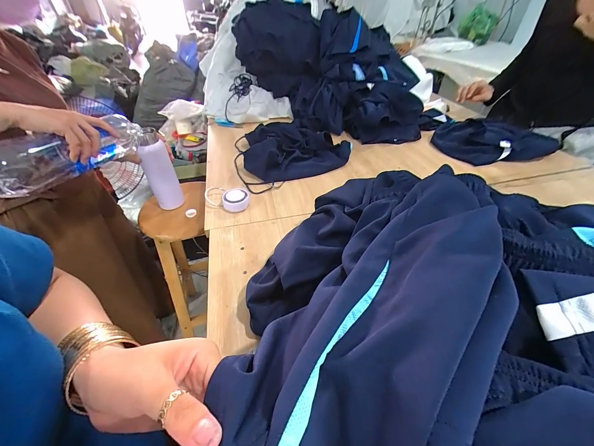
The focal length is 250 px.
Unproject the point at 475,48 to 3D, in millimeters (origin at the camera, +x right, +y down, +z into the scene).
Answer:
(1416, -1379, 2001)

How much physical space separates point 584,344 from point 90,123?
0.755 meters

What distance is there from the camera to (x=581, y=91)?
2.523ft

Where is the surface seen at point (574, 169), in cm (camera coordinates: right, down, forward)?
(84.2, -16.2, 76.5)

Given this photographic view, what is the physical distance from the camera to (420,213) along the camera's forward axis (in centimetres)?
28.7

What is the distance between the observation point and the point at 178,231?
0.745 meters

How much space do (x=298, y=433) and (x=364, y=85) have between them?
105.3cm

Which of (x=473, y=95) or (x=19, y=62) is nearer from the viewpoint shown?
(x=19, y=62)

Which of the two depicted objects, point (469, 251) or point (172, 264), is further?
point (172, 264)

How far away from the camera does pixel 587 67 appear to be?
746mm

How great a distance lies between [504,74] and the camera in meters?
1.024

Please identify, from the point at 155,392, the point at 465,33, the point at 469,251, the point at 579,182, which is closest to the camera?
the point at 155,392

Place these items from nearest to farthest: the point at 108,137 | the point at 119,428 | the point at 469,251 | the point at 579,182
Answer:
the point at 119,428
the point at 469,251
the point at 108,137
the point at 579,182

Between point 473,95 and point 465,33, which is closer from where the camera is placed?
point 473,95

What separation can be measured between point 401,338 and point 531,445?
7.4cm

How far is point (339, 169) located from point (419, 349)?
26.47 inches

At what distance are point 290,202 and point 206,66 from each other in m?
1.664

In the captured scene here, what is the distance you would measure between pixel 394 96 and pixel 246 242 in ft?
2.659

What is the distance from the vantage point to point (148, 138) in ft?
2.232

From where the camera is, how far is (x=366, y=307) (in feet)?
0.754

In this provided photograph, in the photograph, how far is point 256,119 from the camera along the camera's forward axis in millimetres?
1111

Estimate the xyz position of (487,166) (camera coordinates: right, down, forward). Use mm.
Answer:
(585, -174, 778)

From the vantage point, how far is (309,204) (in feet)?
2.121
